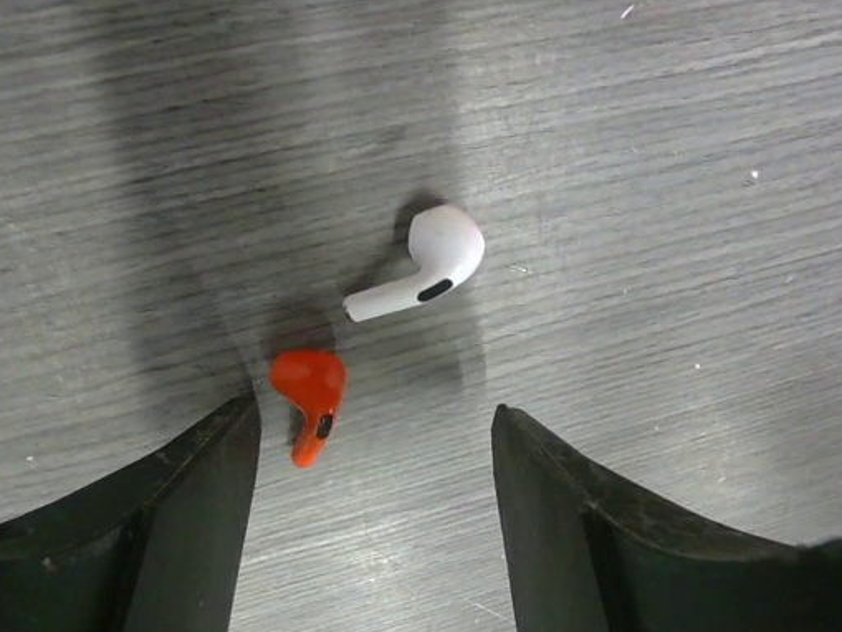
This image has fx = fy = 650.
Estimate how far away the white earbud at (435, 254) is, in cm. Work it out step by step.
Real span: about 2.7 cm
Endpoints: (384, 315), (468, 215)
Span in pixels = sqrt((468 - 384)^2 + (315 - 215)^2) = 131 px
Depth = focal length * real span / span in pixels = 650 * 2.7 / 131 = 13.4 cm
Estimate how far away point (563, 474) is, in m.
0.099
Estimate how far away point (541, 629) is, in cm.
10.2
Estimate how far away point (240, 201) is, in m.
0.128
